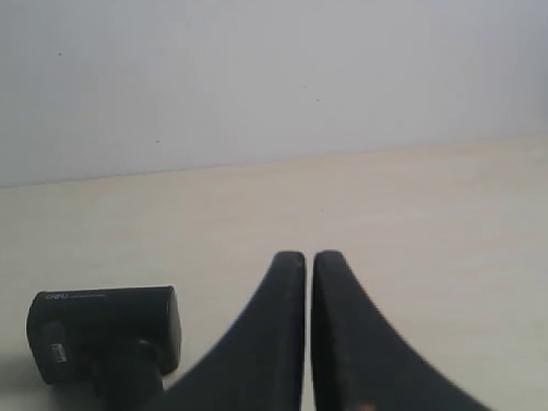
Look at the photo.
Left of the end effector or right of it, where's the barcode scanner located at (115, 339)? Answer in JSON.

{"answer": "left"}

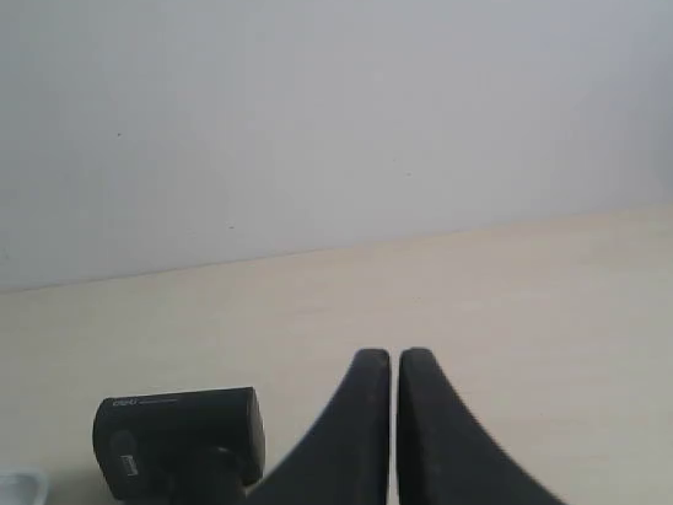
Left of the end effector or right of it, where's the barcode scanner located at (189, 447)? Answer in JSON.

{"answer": "left"}

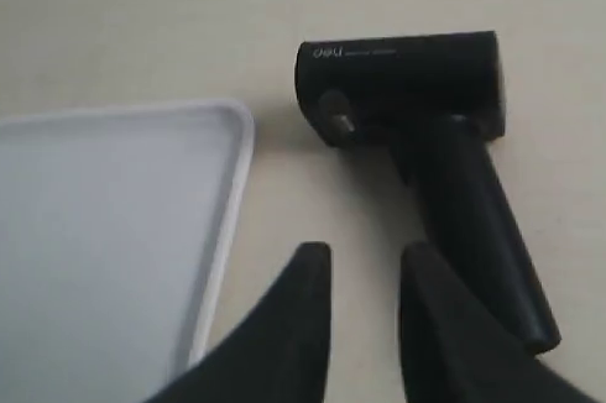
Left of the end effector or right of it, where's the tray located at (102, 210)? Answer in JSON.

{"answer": "left"}

